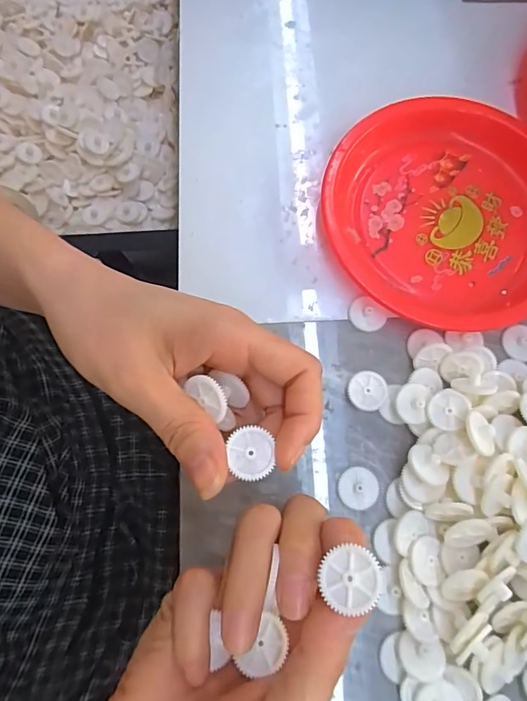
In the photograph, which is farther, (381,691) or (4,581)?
(4,581)

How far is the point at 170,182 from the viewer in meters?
0.454

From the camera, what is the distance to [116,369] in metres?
0.198

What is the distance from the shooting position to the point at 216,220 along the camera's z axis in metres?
0.306

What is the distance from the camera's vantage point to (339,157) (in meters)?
0.285

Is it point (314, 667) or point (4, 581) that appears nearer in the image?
point (314, 667)

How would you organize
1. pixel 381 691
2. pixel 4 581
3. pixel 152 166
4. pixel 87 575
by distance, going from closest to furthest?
pixel 381 691 < pixel 4 581 < pixel 87 575 < pixel 152 166

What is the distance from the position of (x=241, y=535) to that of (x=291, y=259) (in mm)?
163

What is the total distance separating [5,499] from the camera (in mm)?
280

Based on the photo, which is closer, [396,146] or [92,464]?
[396,146]

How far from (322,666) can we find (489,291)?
21.3 cm

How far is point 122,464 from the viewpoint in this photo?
1.125 ft

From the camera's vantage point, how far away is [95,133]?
444 millimetres

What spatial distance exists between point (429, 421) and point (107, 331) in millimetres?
165

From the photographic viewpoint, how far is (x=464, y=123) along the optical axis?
0.969ft

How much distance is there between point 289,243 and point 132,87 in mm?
304

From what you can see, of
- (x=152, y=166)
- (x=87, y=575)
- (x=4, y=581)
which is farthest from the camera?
(x=152, y=166)

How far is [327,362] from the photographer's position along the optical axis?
0.275 metres

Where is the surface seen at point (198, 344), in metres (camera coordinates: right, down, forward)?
(-0.026, -0.003, 0.202)

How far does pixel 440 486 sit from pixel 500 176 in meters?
0.200

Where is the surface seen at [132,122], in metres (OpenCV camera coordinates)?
(-0.125, -0.219, 0.455)

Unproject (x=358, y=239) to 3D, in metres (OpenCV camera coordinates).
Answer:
(0.059, -0.069, 0.291)

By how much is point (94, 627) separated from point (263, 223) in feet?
0.958
